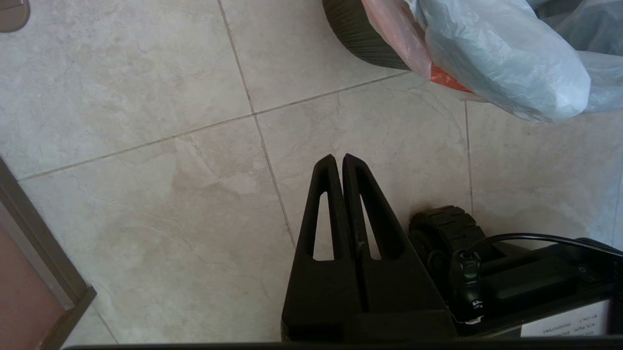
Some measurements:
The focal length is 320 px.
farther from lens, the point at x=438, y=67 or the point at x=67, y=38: the point at x=67, y=38
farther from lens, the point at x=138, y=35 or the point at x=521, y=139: the point at x=521, y=139
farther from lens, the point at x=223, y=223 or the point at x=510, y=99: the point at x=223, y=223
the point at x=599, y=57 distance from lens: 8 inches
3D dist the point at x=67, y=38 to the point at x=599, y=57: 19 inches
